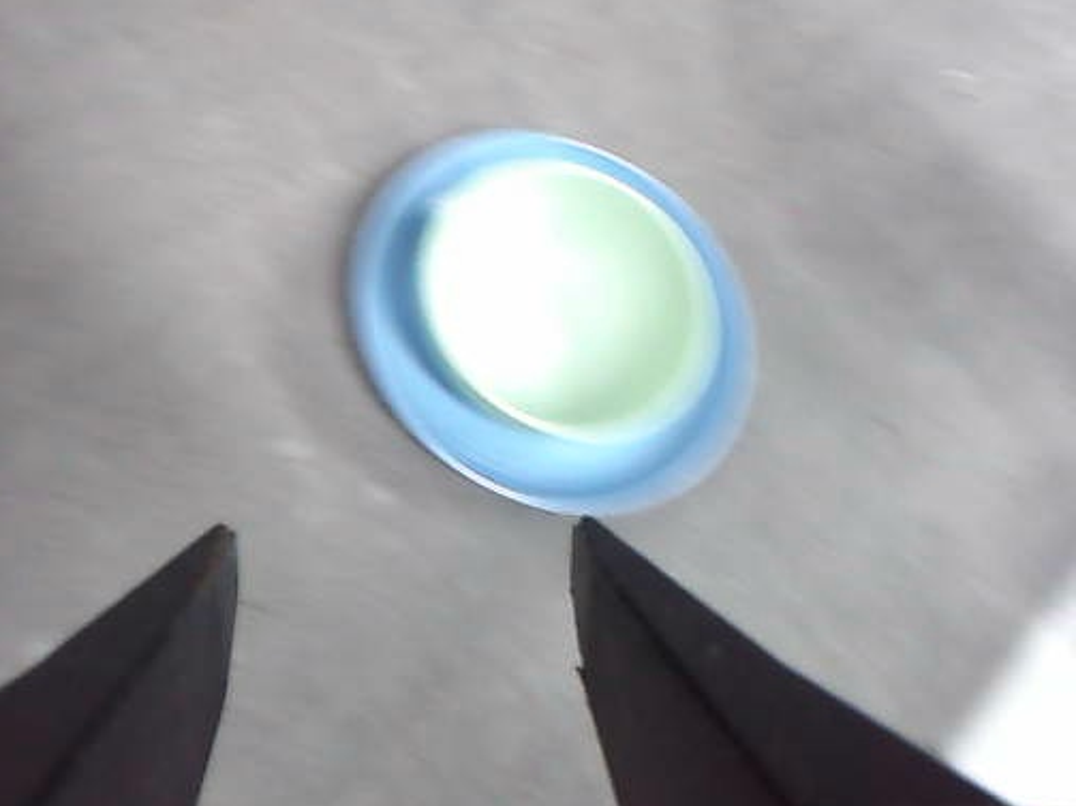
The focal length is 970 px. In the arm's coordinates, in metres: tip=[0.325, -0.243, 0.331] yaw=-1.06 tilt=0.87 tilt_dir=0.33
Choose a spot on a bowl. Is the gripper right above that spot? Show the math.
Bowl: at (567, 296)
Where the gripper would land: (253, 746)
Gap right in the image ≈ 0.145 m
Gap up in the image ≈ 0.213 m
Image right, in the arm's axes = (cos(yaw), sin(yaw)) = (cos(-1.06), sin(-1.06)) = (0.489, -0.872)
Image up, in the arm's axes = (-sin(yaw), cos(yaw)) = (0.872, 0.489)
Move = gap right · image right + gap up · image up = 0.145 · (0.489, -0.872) + 0.213 · (0.872, 0.489) = (0.257, -0.022) m
New position = tip + move = (0.325, -0.243) + (0.257, -0.022) = (0.582, -0.265) m
Distance to move = √(0.257² + (-0.022)²) = 0.258 m
Lined up (within 0.02 m)? 0.258 ≥ 0.02, so no
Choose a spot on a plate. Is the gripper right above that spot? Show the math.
Plate: at (392, 349)
Where the gripper would land: (253, 746)
Gap right in the image ≈ 0.051 m
Gap up in the image ≈ 0.169 m
Image right, in the arm's axes = (cos(yaw), sin(yaw)) = (cos(-1.06), sin(-1.06)) = (0.489, -0.872)
Image up, in the arm's axes = (-sin(yaw), cos(yaw)) = (0.872, 0.489)
Move = gap right · image right + gap up · image up = 0.051 · (0.489, -0.872) + 0.169 · (0.872, 0.489) = (0.172, 0.038) m
New position = tip + move = (0.325, -0.243) + (0.172, 0.038) = (0.497, -0.205) m
Distance to move = √(0.172² + 0.038²) = 0.176 m
Lined up (within 0.02 m)? 0.176 ≥ 0.02, so no
